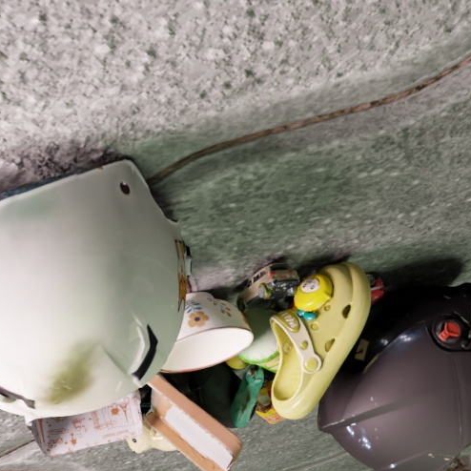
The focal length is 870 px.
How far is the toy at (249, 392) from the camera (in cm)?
111.9
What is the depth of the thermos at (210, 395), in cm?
112.6
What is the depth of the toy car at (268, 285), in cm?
95.5
